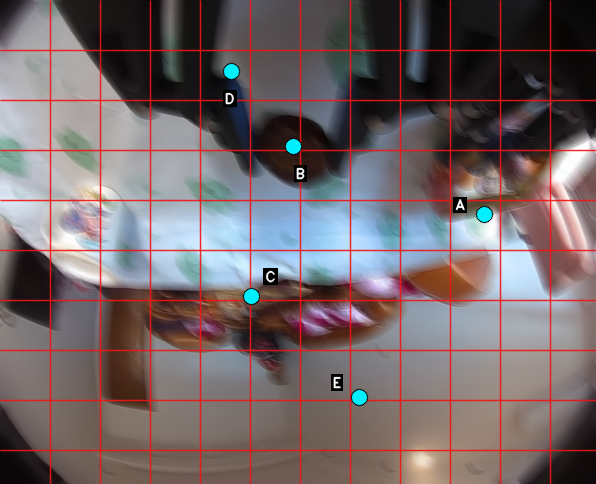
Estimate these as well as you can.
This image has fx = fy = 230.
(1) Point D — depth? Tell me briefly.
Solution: Relative to the camera, point D sits at a depth of 13 cm.
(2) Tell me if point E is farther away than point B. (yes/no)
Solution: yes
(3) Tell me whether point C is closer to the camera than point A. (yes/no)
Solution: no
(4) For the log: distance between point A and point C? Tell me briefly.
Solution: Point A and point C sit about 172 cm from each other.
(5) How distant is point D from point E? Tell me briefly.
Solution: distance from point E to point D is roughly 354 cm
